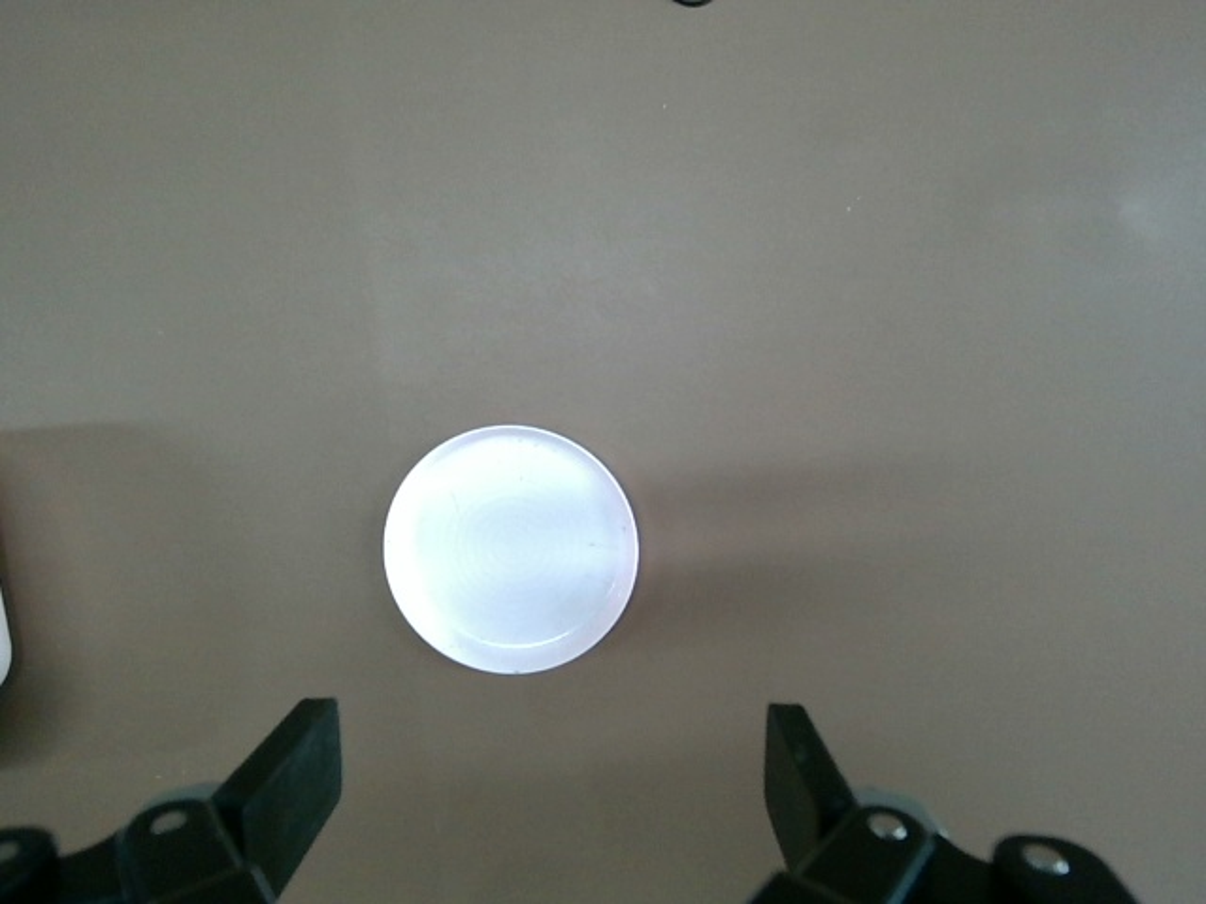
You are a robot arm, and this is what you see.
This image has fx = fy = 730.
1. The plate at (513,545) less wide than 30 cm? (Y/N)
Y
